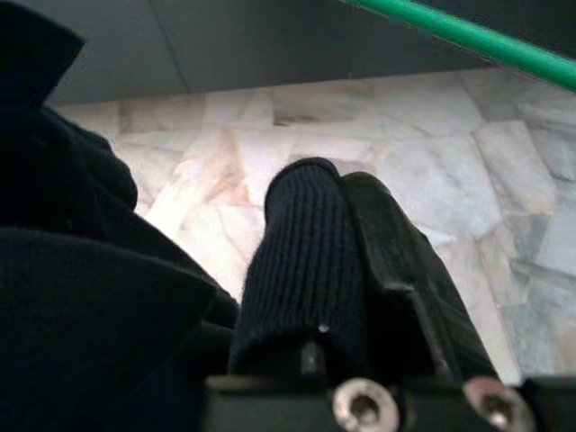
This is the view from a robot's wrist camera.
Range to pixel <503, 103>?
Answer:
Pixel <503, 103> sits about 1.022 m away.
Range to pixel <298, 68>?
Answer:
Pixel <298, 68> sits about 0.825 m away.
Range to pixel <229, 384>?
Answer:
Pixel <229, 384> sits about 0.061 m away.
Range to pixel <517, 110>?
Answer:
Pixel <517, 110> sits about 1.002 m away.
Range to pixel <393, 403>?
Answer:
Pixel <393, 403> sits about 0.063 m away.
